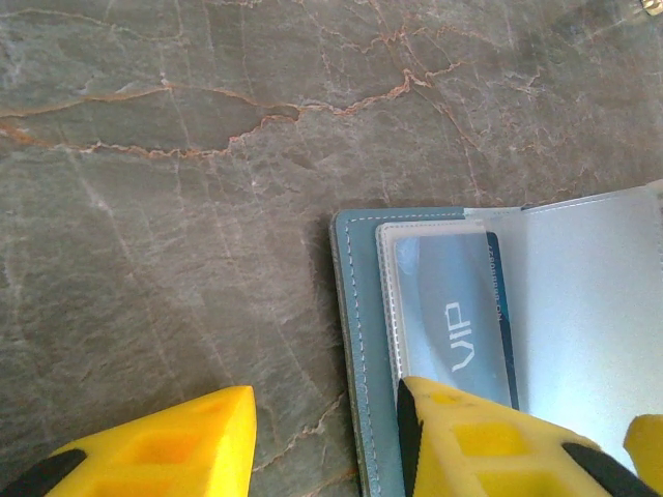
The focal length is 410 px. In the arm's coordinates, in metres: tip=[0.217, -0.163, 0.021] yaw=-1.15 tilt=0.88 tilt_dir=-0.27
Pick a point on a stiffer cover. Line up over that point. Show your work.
Stiffer cover: pixel (357, 342)
Going straight down, the gripper lands at: (298, 392)
Offset right in the picture ≈ 0.014 m
Offset up in the picture ≈ 0.012 m
Picture right, in the arm's axes = (cos(yaw), sin(yaw)) = (cos(-1.15), sin(-1.15)) = (0.408, -0.913)
Picture up, in the arm's axes = (-sin(yaw), cos(yaw)) = (0.913, 0.408)
Move = offset right × picture right + offset up × picture up = 0.014 × (0.408, -0.913) + 0.012 × (0.913, 0.408) = (0.017, -0.008) m
Goal = tip + move = (0.217, -0.163) + (0.017, -0.008) = (0.234, -0.171) m
Distance to move = √(0.017² + (-0.008)²) = 0.019 m
Lined up already (within 0.02 m)? 0.019 < 0.02, so yes
